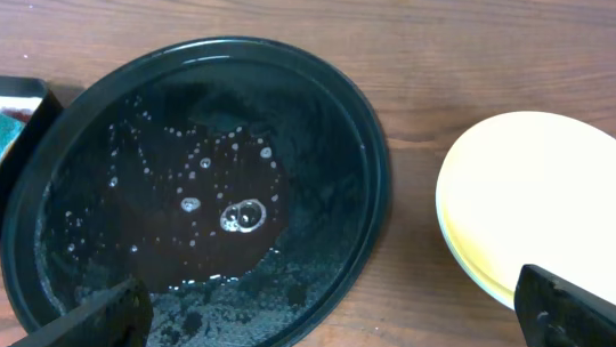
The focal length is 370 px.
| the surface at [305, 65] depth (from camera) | 0.410 m. |
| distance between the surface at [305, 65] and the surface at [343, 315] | 0.261 m. |
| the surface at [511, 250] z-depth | 0.305 m. |
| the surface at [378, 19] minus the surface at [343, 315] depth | 0.154 m. |
